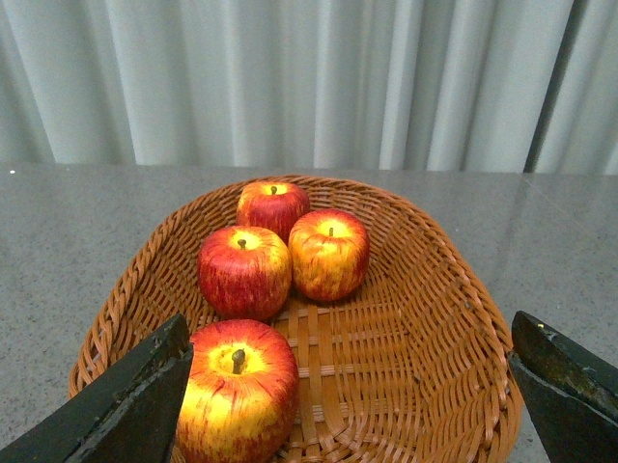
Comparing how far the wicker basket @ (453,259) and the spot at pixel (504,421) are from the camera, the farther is the wicker basket @ (453,259).
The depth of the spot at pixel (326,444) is 8.6 inches.
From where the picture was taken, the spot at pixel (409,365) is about 10.3 inches away.
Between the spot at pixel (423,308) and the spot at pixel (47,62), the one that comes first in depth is the spot at pixel (423,308).
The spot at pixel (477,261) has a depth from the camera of 15.8 inches.
